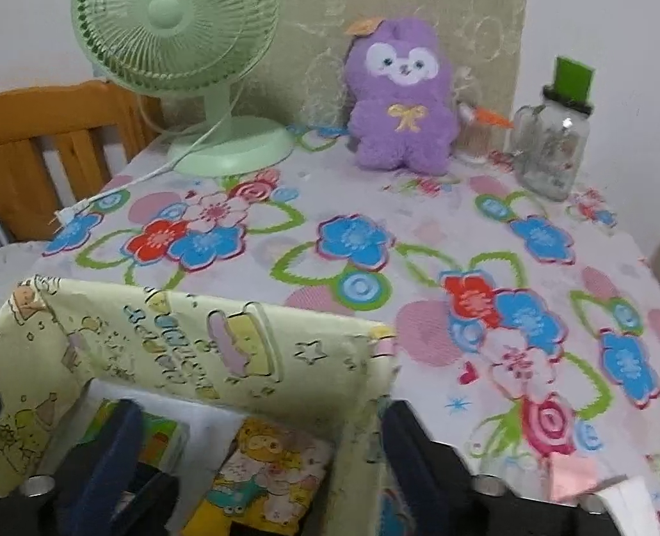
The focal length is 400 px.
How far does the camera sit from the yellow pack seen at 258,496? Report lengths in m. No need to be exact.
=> 0.16
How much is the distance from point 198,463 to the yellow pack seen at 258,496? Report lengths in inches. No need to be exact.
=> 2
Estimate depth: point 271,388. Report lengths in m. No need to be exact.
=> 0.19
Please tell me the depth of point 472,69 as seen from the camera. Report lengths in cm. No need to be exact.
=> 51
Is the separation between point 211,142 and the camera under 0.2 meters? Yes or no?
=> no
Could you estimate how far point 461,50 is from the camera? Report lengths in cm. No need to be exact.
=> 49
